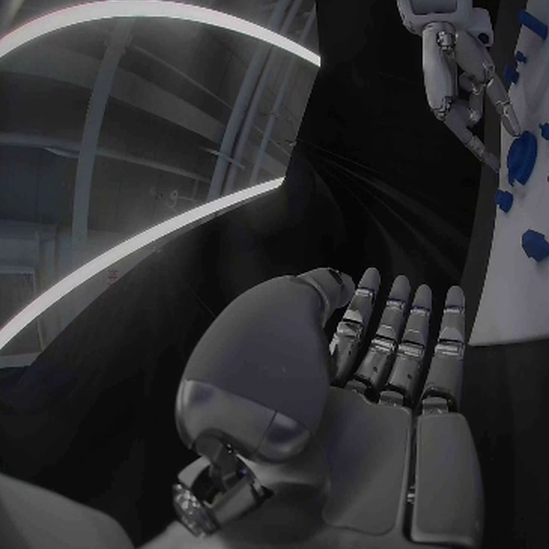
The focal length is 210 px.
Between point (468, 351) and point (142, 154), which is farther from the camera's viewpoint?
point (142, 154)

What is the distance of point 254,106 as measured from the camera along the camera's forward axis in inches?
88.86

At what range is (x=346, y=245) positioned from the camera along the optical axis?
993 mm

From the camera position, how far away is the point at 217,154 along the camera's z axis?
2.416 meters

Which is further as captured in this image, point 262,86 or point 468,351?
point 262,86

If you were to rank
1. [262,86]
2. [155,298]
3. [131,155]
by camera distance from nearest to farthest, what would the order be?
[155,298] < [131,155] < [262,86]

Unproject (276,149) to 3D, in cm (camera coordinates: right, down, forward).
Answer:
(-0.9, -174.7, 337.3)

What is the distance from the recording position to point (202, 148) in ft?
7.554

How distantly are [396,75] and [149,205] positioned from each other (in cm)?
268.6

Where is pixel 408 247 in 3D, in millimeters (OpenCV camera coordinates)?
(643, -103, 858)

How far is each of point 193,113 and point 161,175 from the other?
0.680 metres

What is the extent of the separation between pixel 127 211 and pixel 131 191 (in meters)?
0.194

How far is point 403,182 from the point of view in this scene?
38.56 inches

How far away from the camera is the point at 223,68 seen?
2.033 metres

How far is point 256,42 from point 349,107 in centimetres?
197.0

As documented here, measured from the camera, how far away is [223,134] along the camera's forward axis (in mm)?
2360

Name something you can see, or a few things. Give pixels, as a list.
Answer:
- gear wheel [518, 152]

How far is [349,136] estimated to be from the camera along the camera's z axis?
1.175m
